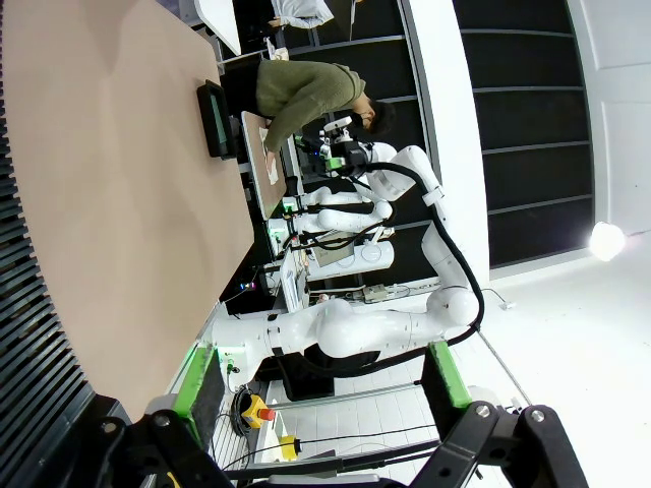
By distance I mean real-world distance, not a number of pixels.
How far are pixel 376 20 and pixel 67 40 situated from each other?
4.712m

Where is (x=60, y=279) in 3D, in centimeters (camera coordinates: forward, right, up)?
(27.1, -23.7, -2.7)

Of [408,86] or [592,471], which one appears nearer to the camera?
[592,471]

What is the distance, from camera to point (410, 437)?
9.059ft

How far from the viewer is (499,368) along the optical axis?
3.268 metres

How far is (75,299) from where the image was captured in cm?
28.8

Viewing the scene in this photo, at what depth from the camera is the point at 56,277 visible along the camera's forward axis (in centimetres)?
26.5

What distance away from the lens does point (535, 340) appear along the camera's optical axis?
11.491 feet

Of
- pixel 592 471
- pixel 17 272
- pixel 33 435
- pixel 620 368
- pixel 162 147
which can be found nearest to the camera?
pixel 33 435

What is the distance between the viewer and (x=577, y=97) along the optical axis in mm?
4274

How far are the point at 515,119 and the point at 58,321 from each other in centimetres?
539.8

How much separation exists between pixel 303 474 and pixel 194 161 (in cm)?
66.6

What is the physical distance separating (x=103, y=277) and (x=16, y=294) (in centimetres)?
14.7

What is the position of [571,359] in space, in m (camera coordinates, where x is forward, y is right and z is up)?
(3.030, 2.498, -1.114)

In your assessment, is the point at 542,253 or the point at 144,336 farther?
the point at 542,253

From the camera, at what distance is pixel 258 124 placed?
2146mm

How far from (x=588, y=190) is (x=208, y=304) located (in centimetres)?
608.7

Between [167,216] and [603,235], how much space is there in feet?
10.399

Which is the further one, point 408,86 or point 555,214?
point 555,214

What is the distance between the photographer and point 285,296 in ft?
7.203

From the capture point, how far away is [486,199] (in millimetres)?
4774

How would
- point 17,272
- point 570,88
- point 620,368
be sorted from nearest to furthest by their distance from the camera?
1. point 17,272
2. point 620,368
3. point 570,88

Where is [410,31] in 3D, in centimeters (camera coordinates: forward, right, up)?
(400.3, 108.4, 276.1)
